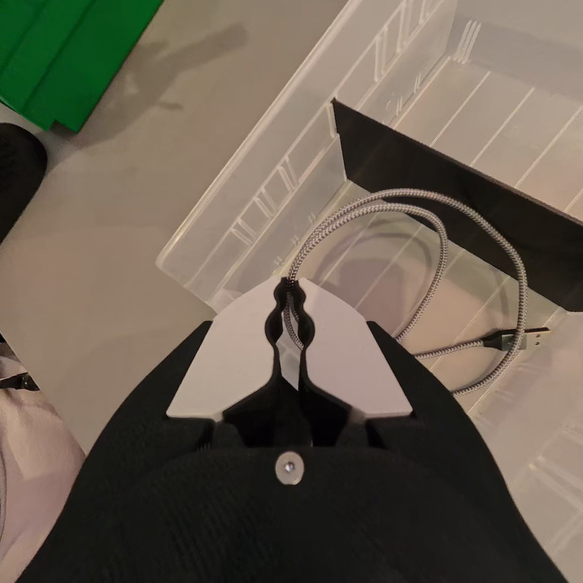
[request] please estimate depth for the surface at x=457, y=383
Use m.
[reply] Depth: 0.175m.
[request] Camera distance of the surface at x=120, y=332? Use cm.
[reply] The camera is 25.9cm from the surface at x=120, y=332.
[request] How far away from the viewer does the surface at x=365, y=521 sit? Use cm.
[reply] About 4.3cm from the camera.
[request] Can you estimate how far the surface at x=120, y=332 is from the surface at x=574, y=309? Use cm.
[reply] Somewhere around 37.1cm.
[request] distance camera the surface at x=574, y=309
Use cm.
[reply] 15.7cm from the camera.
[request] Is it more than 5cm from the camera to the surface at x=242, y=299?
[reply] yes
